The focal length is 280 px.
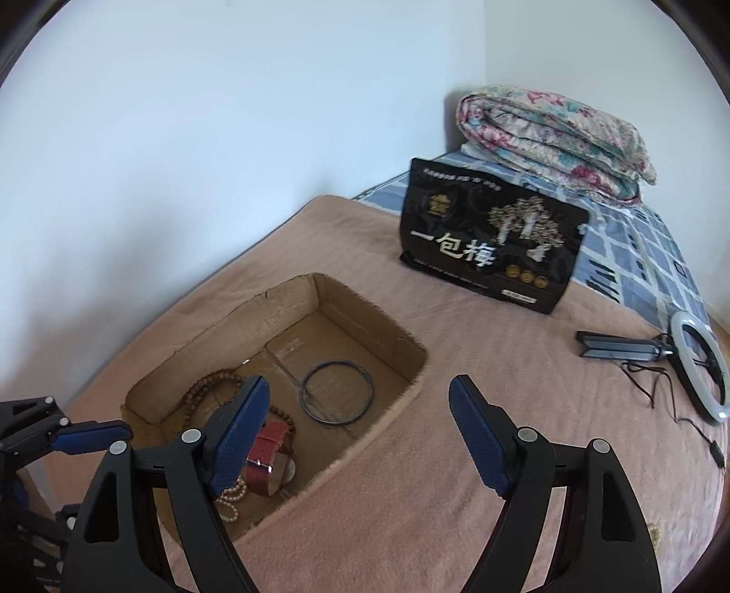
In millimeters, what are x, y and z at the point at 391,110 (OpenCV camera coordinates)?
(84, -496, 598)

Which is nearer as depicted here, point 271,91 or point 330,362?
point 330,362

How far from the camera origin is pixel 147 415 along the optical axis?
0.21 meters

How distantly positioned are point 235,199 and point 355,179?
309mm

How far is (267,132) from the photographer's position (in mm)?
390

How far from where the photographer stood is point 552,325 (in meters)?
0.31

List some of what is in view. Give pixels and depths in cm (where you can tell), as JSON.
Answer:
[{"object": "open cardboard box", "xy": [283, 310], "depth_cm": 30.8}, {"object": "brown wooden bead string", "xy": [205, 388]}, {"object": "ring light", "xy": [698, 370]}, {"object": "pearl necklace", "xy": [233, 497]}, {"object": "dark bangle", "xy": [338, 392]}, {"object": "black snack bag", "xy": [493, 247], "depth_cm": 31.4}]

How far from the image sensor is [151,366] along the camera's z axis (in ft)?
0.94

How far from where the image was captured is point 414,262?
1.287 feet

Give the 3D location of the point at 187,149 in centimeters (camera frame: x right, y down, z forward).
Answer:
(-24.4, -21.9, 30.0)

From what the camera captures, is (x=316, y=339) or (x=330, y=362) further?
(x=316, y=339)

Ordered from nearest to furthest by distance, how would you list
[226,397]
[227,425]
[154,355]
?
1. [227,425]
2. [226,397]
3. [154,355]

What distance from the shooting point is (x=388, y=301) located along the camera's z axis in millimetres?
355

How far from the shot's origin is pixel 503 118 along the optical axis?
2.269 feet

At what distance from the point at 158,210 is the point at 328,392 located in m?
0.34

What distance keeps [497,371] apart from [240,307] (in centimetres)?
28.1

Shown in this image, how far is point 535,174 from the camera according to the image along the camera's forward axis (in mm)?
746

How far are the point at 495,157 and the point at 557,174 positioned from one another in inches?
9.15
